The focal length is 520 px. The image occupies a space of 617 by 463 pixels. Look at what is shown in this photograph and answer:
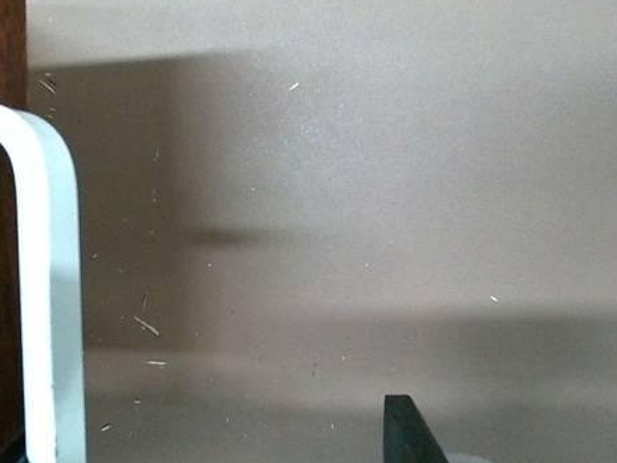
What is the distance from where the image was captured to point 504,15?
249 millimetres

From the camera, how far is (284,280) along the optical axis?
0.270 meters

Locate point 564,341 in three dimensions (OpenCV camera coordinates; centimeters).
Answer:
(12.3, 5.3, 25.6)

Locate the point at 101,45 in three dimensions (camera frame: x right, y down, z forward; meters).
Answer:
(-0.114, -0.102, 0.273)

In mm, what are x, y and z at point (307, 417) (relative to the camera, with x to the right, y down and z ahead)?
(-1, 99, 274)

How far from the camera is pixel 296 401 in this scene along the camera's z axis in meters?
0.274

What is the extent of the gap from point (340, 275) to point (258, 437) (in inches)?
3.92

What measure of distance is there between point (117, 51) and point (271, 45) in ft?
0.281

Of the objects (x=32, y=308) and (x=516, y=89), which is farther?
(x=516, y=89)

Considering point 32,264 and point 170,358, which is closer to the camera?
point 32,264

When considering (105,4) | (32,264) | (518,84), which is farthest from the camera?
(105,4)

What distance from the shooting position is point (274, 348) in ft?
0.897

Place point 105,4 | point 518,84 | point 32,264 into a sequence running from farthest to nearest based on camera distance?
point 105,4
point 518,84
point 32,264

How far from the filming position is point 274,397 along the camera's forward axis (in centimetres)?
27.5

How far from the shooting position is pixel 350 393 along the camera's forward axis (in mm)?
270

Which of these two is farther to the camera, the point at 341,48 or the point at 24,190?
the point at 341,48

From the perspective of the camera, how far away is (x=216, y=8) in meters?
0.265

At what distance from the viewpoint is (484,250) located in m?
0.258

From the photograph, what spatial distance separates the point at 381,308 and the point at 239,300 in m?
0.074

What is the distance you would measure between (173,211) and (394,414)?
177 mm

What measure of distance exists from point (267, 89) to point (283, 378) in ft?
0.500

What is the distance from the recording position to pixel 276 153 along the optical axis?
26.6 cm

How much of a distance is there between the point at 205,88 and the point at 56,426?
202mm
